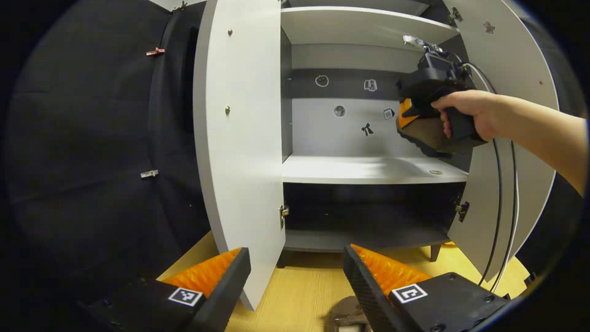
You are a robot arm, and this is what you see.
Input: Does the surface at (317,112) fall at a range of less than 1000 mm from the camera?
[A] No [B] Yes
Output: B
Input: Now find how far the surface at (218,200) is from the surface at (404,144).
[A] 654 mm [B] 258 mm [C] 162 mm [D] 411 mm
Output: A
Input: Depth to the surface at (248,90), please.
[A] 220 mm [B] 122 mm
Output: A
